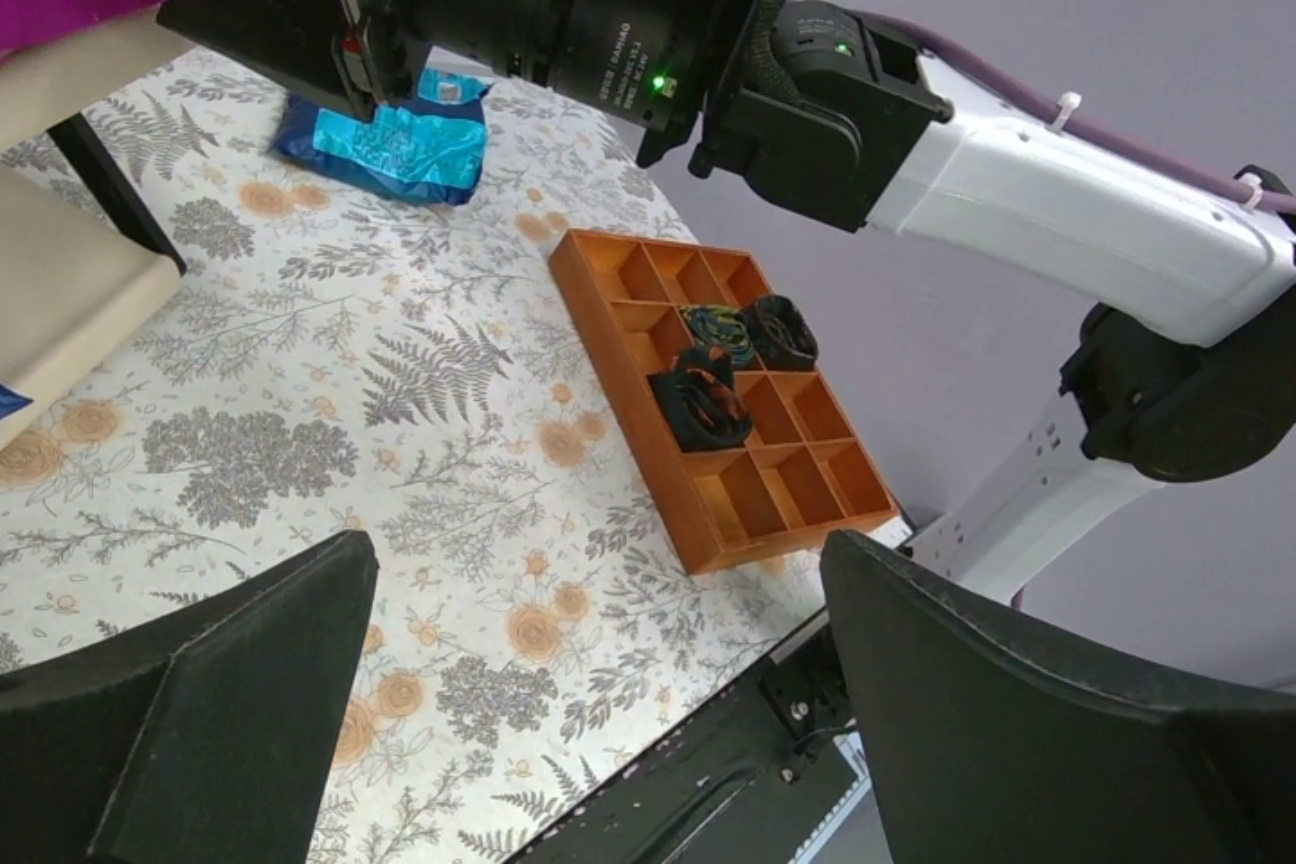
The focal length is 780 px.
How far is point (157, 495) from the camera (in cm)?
45.9
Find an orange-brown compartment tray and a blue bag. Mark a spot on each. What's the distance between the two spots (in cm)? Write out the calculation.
Orange-brown compartment tray: pixel (755, 499), depth ≈ 70.7 cm
Blue bag: pixel (405, 157), depth ≈ 69.6 cm
Gap in the image plane ≈ 44.3 cm
Depth gap = 70.7 − 69.6 = 1.1 cm
Total distance = √(gap in the image plane² + depth gap²) = √(44.3² + 1.1²) = 44.3 cm
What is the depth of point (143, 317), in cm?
49.3
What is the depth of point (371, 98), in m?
0.32
